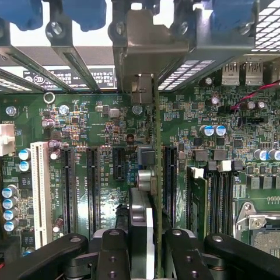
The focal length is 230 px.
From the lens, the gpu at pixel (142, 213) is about 12cm away.
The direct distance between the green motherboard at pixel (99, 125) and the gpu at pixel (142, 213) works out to 9cm.
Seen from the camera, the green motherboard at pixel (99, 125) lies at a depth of 18cm.
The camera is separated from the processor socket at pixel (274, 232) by 20cm.
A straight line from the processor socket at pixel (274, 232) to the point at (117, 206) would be 14cm long.
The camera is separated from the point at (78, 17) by 7cm.
